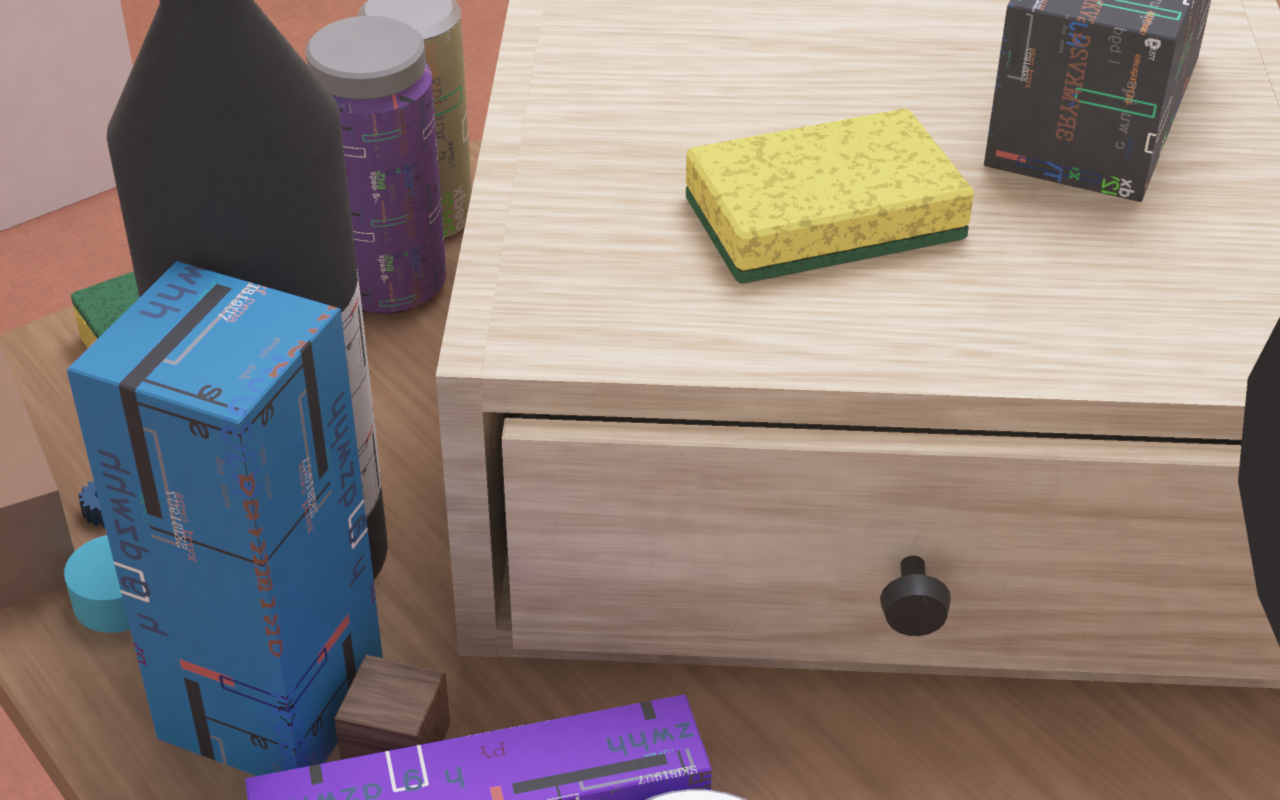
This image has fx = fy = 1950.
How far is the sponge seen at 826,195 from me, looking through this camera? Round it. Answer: 0.80 m
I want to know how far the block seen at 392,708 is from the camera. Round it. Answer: 0.78 m
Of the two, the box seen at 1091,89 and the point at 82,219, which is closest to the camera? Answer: The box seen at 1091,89
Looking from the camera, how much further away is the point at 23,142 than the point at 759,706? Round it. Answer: 1.30 m
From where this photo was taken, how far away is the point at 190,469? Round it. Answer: 0.69 m
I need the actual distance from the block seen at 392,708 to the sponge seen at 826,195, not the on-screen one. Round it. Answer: 0.27 m
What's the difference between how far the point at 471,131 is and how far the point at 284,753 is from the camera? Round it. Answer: 1.56 m
